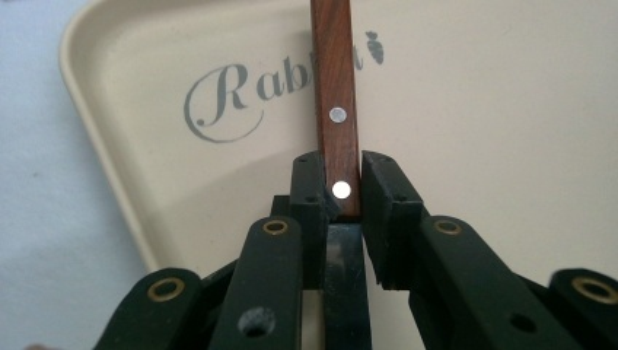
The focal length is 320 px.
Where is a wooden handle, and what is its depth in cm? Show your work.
Pixel: (331, 22)
Endpoints: (316, 111), (355, 108)
Size in pixels = √((355 − 316)² + (111 − 108)²) = 39 px
True size ≈ 1.2 cm
Depth = focal length × true size ÷ size in pixels = 320 × 1.2 ÷ 39 = 9.8 cm
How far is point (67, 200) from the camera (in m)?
0.097
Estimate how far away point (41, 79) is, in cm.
10.9
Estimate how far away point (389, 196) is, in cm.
7.6
